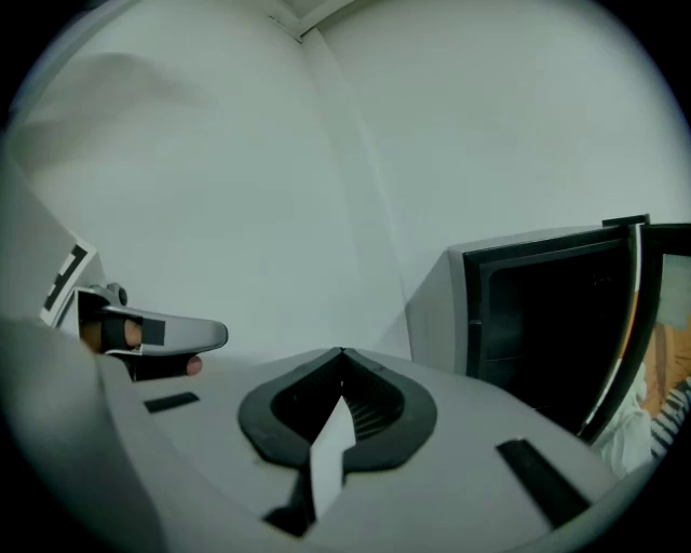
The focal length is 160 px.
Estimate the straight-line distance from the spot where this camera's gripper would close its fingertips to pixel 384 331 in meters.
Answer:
0.557

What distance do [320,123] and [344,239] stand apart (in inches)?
21.42

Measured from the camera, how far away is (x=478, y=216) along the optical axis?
17.03 inches

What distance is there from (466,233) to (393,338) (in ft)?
1.525

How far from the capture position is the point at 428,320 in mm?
580

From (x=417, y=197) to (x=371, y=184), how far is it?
168mm

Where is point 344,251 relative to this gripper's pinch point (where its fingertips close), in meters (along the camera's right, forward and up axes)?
(0.006, 0.478, 0.125)

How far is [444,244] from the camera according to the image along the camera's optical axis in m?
0.511

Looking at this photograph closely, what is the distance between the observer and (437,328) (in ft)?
1.853

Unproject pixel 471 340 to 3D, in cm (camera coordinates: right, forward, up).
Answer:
(20.9, 21.9, -11.6)

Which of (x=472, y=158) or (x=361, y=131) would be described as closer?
(x=472, y=158)

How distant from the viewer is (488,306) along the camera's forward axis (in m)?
0.200

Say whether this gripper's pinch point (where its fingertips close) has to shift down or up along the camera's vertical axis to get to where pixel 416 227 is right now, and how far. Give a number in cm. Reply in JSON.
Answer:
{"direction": "up", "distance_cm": 20.9}

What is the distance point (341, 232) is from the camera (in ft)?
1.913

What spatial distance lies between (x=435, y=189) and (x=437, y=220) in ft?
0.360

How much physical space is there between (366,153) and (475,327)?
628 millimetres

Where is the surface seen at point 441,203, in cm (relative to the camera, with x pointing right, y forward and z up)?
(32.7, 48.8, 23.1)

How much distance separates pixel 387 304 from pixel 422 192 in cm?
42.1

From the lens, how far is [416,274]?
57.8cm

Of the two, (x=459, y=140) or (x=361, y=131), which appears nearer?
(x=459, y=140)

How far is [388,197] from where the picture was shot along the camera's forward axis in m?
0.568

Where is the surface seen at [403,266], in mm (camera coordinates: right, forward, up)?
(219, 595, 18)

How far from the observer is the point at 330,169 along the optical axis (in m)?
0.585
